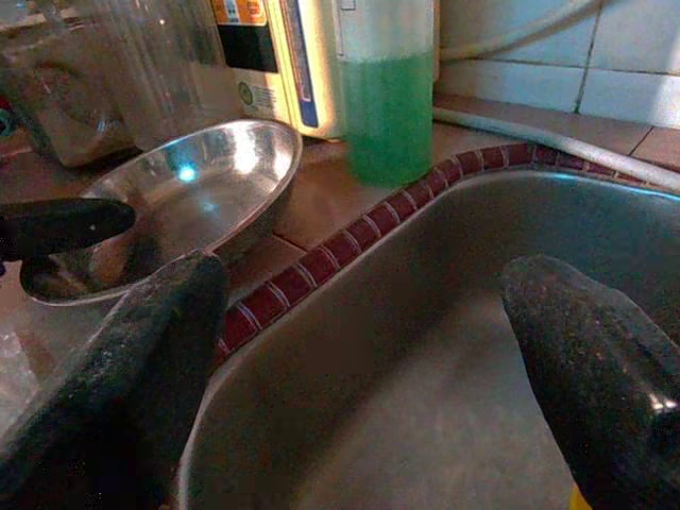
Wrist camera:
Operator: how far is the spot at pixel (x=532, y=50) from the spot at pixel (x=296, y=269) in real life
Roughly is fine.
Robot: 287 mm
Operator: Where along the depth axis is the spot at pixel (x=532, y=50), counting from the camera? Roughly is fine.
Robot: 361 mm
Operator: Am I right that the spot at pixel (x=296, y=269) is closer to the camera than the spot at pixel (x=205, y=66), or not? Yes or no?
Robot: yes
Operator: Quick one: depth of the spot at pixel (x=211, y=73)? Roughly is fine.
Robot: 345 mm
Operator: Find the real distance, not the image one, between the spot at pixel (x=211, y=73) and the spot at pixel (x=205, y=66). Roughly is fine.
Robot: 7 mm
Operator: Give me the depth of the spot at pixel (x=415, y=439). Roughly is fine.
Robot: 319 mm
